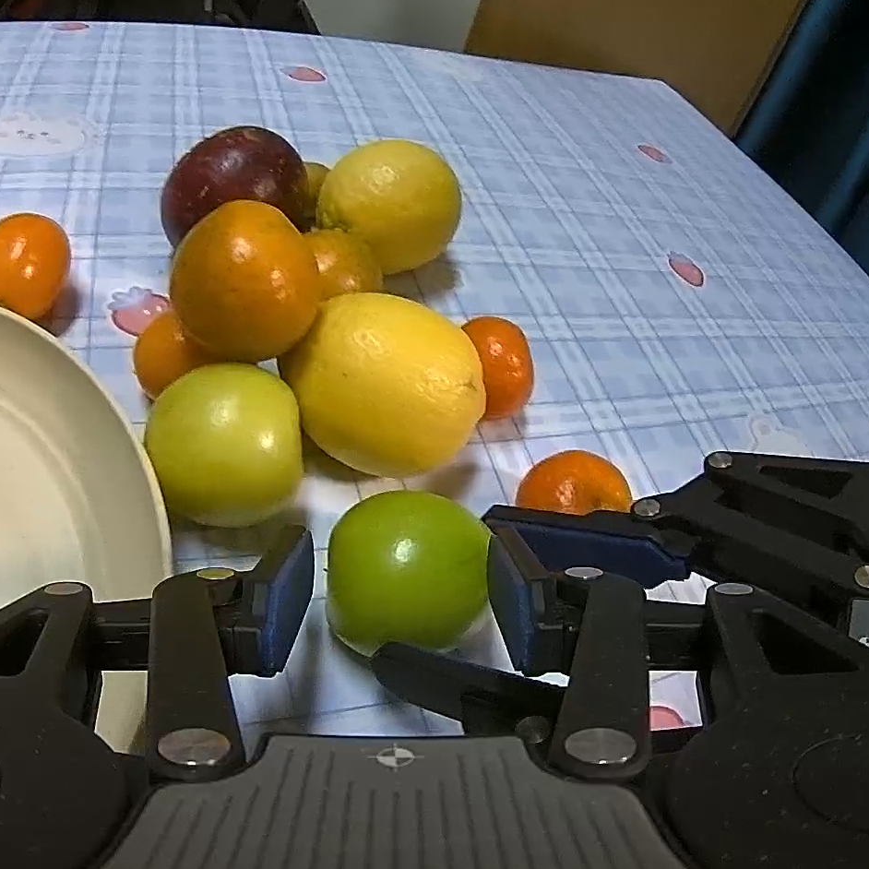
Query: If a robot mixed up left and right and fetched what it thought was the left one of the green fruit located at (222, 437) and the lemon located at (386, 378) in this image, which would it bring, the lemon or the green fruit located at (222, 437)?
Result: The lemon.
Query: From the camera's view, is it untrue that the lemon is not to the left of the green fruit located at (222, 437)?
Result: No.
